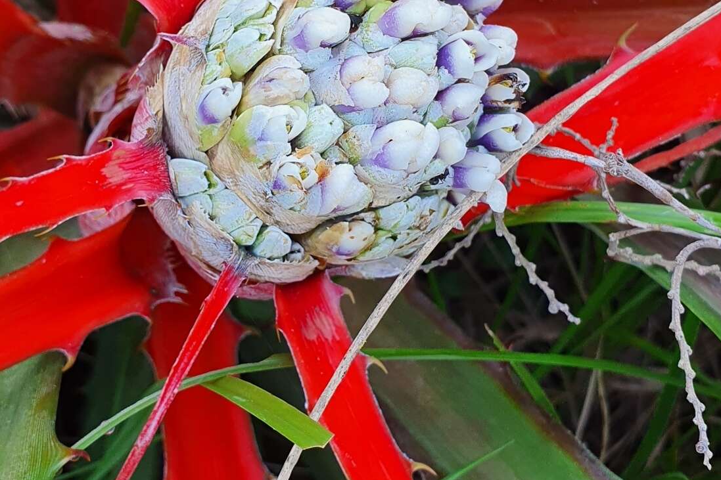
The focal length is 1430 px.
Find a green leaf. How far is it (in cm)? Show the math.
Pixel: (271, 411)
Edges: (211, 380), (326, 444)
Apparent span = √((326 − 211)² + (444 − 380)²) = 132 px
Real span ≈ 2.7 cm
Depth = focal length × real span ÷ apparent span = 1430 × 2.7 ÷ 132 = 29.3 cm
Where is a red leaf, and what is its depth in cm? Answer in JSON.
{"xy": [614, 1], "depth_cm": 36.7}
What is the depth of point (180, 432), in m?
0.334
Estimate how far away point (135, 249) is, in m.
0.330
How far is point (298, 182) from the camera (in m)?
0.265
